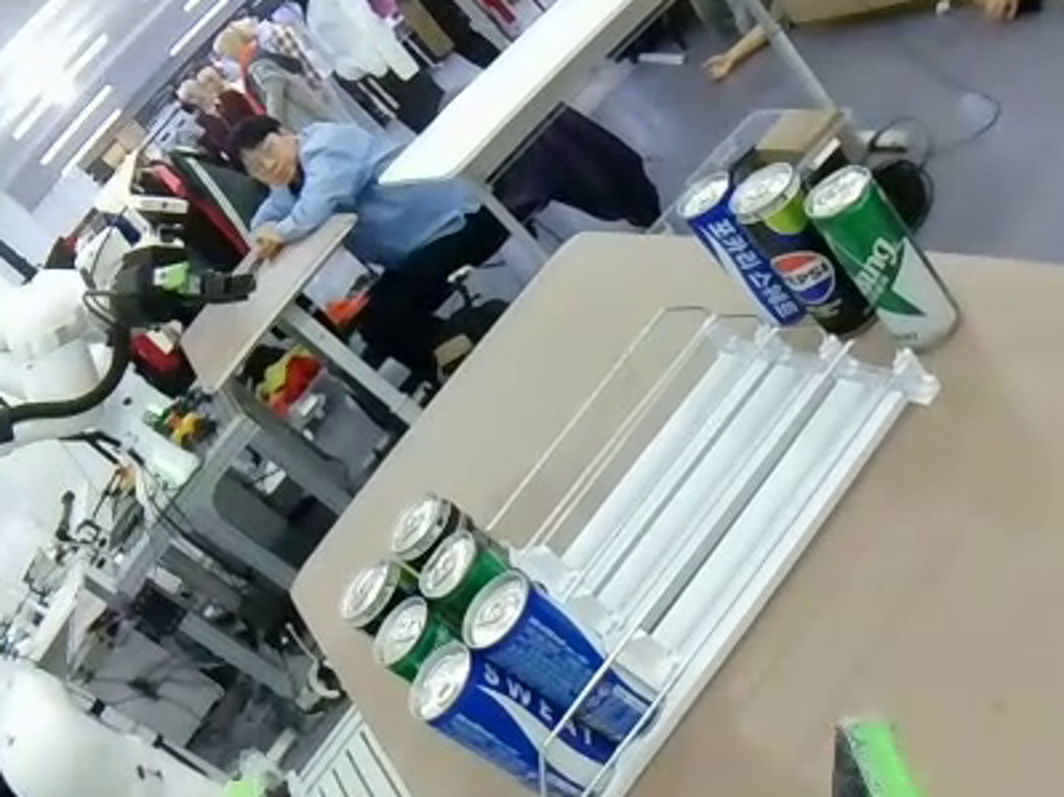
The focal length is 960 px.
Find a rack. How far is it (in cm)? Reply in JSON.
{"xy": [673, 537], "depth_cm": 71.3}
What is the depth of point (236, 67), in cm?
495.4
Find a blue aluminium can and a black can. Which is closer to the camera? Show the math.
Blue aluminium can: pixel (465, 697), depth ~ 53.1 cm
Black can: pixel (769, 203), depth ~ 65.2 cm
Compare the depths: 53.1 < 65.2
Closer to the camera: blue aluminium can
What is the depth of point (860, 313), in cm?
71.1
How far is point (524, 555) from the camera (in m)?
0.722
